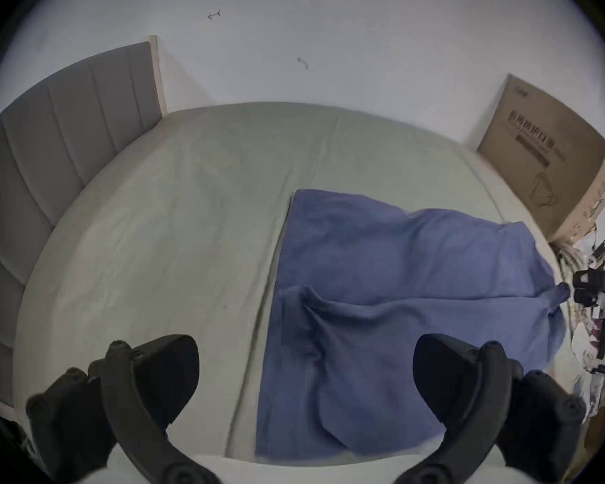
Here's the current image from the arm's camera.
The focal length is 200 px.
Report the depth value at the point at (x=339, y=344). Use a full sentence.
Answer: In this image, the depth of the point at (x=339, y=344) is roughly 164 mm.
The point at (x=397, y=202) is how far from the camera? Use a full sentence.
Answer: The depth of the point at (x=397, y=202) is 297 mm.
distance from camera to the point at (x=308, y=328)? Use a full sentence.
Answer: The depth of the point at (x=308, y=328) is 173 mm.
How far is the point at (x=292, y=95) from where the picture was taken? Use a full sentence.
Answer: The distance from the camera to the point at (x=292, y=95) comes out to 622 mm.
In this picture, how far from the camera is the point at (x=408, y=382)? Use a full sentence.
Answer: The camera is separated from the point at (x=408, y=382) by 140 mm.
